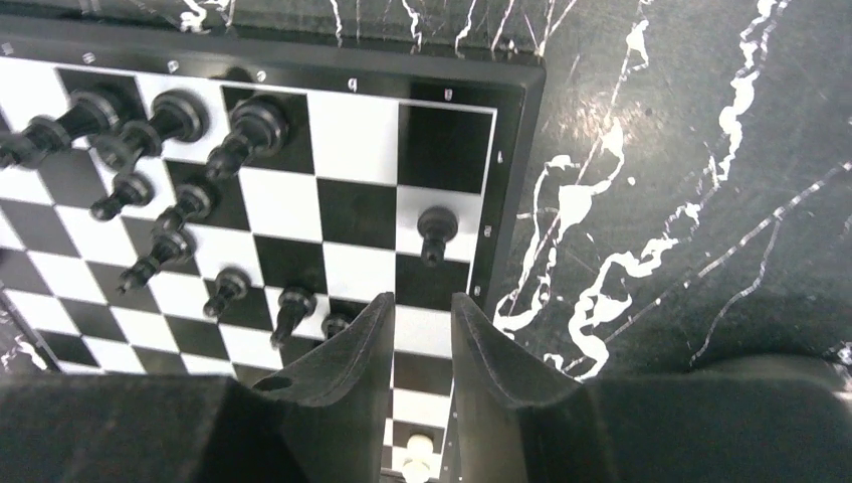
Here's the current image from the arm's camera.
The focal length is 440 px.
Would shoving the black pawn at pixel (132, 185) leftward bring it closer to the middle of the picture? No.
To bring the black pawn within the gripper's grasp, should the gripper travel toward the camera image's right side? No.
